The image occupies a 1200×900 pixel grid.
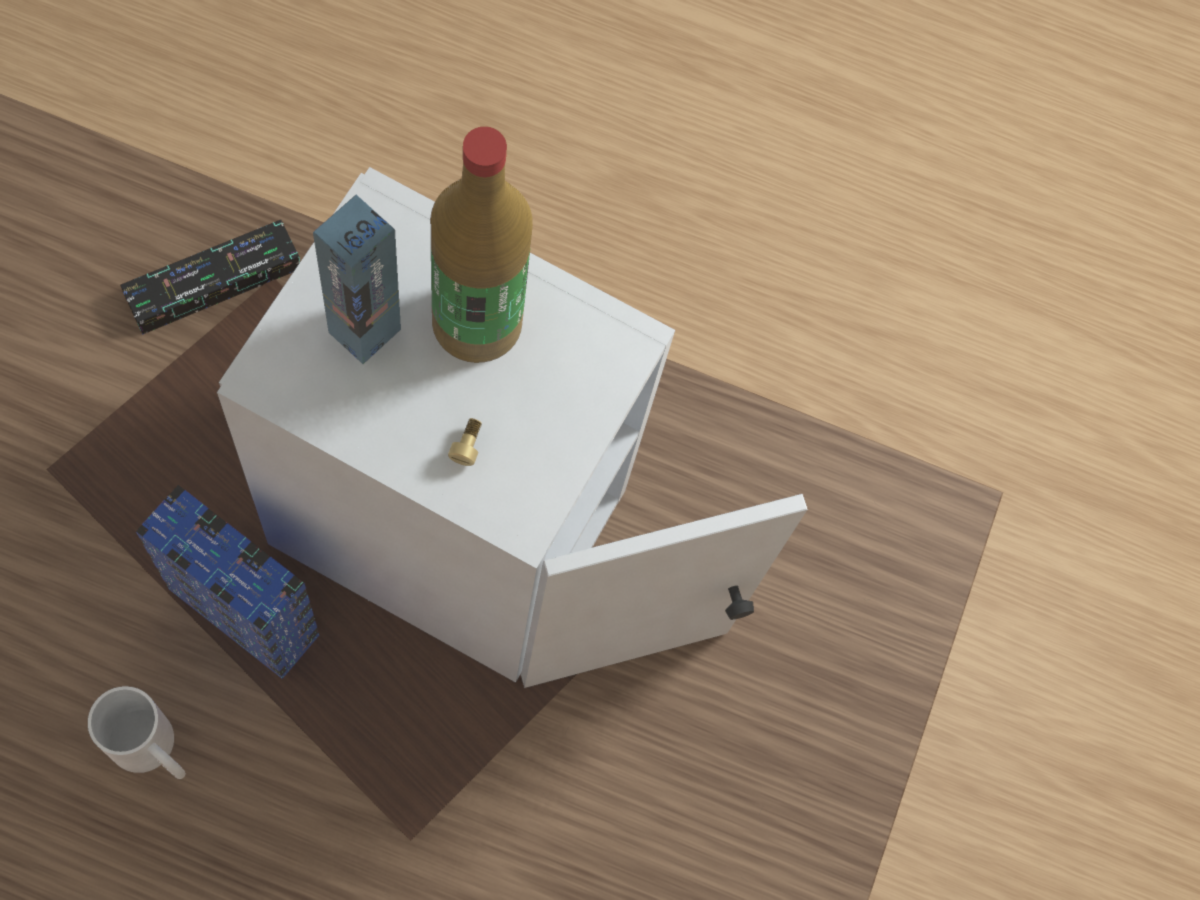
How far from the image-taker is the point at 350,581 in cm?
183.1

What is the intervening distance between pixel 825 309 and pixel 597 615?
1.39m

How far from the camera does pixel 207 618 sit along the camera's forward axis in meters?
1.84

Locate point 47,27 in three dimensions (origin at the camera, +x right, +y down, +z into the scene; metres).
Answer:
(-0.915, -0.700, 2.952)

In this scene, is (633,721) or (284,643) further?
(633,721)

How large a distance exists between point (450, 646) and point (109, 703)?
13.64 inches

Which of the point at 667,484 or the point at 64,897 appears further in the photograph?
the point at 667,484

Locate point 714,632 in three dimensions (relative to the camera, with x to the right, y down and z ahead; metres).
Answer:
(0.119, 0.190, 1.857)

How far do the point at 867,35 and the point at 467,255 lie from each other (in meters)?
1.95

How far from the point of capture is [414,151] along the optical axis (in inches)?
115.47

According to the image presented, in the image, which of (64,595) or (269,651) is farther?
(64,595)

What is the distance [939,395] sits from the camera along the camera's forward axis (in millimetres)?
2867

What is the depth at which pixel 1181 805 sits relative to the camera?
2.68 metres

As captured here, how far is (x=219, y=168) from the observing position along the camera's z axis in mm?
2894

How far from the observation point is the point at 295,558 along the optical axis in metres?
1.87

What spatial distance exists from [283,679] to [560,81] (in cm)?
147.0

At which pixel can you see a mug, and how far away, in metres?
(129, 728), 1.800 metres

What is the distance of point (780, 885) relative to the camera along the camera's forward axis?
1.81 m
